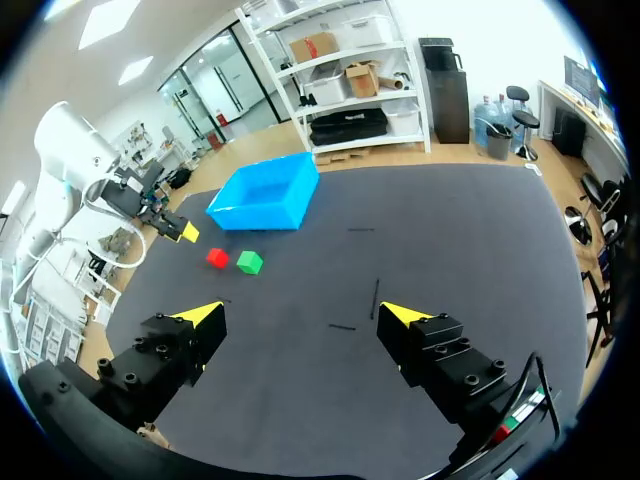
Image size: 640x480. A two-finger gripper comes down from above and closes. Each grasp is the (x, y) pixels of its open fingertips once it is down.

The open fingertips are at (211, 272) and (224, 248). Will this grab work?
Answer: Yes

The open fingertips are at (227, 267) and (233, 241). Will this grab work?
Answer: No

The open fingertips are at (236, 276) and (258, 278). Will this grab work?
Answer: No

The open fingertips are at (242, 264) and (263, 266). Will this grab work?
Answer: Yes

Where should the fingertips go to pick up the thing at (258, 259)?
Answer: [[243, 280], [260, 251]]

